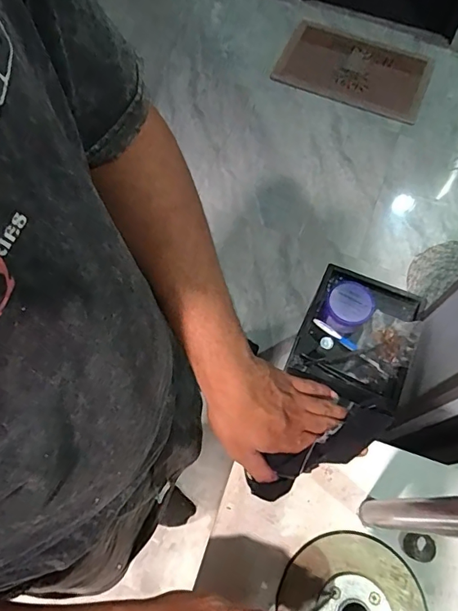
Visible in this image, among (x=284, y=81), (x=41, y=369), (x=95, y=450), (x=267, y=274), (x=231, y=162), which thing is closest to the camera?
(x=41, y=369)

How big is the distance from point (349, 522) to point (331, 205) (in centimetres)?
126.7

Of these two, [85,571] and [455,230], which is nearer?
[85,571]

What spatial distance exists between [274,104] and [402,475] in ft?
5.314

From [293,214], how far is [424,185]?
1.794 feet

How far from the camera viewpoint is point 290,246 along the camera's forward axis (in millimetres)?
1489

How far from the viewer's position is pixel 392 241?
4.846 feet

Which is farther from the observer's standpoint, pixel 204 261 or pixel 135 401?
pixel 204 261

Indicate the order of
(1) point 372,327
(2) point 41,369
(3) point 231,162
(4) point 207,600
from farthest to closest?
(3) point 231,162
(1) point 372,327
(4) point 207,600
(2) point 41,369

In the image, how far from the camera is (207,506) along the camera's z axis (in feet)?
3.761

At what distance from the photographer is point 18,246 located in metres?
0.198

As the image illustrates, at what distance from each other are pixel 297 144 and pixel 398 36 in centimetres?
81.0

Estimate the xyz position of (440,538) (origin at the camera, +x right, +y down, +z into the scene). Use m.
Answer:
(0.204, 0.225, 0.432)

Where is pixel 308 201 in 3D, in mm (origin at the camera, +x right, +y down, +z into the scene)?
(276, -363, 1567)

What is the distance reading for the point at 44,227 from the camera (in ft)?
0.678

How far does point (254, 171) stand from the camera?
163.2 cm

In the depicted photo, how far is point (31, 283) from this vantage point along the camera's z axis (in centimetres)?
21.1

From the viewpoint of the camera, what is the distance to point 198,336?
0.383m

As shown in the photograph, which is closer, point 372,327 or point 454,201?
point 372,327

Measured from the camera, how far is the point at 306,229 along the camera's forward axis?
1508 millimetres

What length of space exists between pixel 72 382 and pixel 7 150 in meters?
0.124

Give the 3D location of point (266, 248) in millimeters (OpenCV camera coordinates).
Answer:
(126, -190, 1506)

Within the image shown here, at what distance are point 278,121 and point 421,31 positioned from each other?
2.666 ft
